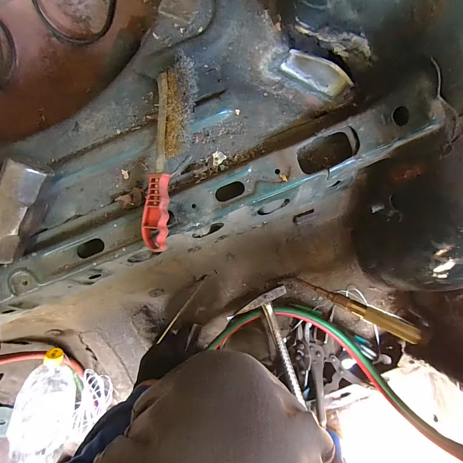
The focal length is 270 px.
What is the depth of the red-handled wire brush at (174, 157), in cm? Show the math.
Edges: (181, 51), (159, 252)
Physical size parallel to the image plane ≈ 24.8 cm
Size in the image = √((181 - 159)² + (252 - 51)²) = 202 px
Depth = focal length × physical size / size in the image = 270 × 24.8 / 202 = 33.1 cm
